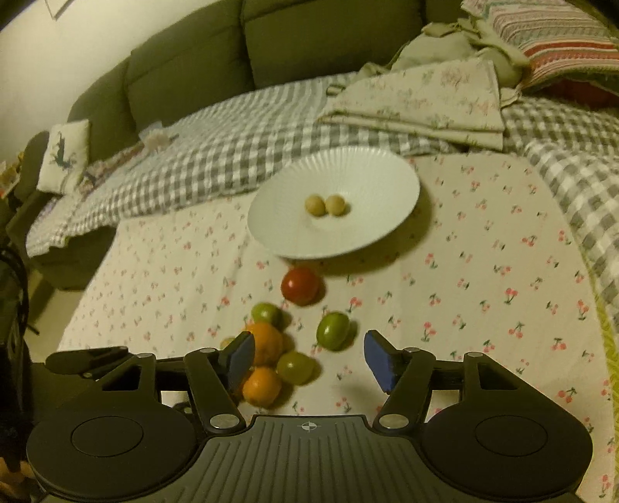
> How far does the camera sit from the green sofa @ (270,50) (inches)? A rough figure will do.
Estimated at 28 in.
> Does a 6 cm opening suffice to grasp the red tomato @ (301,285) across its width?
Yes
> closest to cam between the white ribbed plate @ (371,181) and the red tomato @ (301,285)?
I'd say the red tomato.
